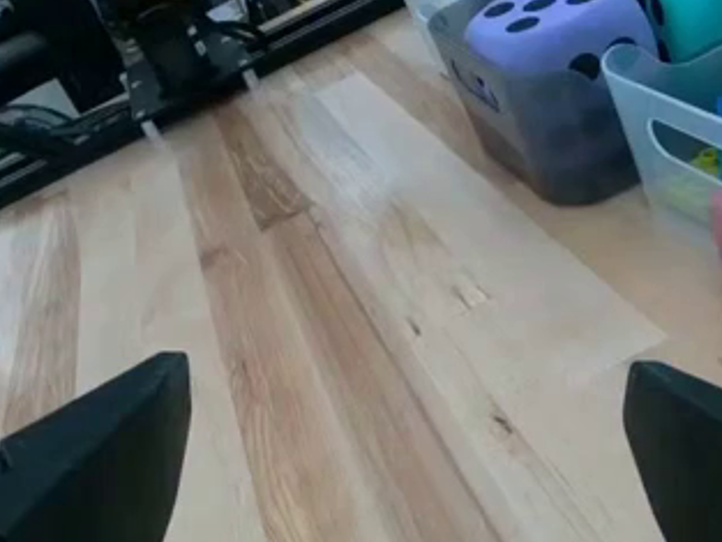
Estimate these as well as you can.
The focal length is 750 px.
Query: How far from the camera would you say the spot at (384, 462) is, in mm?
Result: 297
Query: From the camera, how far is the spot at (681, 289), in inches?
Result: 12.3
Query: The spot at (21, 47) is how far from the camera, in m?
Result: 1.034
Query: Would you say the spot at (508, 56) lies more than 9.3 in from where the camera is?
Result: yes
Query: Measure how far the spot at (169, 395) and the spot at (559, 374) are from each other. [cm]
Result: 23.2
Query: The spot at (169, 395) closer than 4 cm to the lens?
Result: no
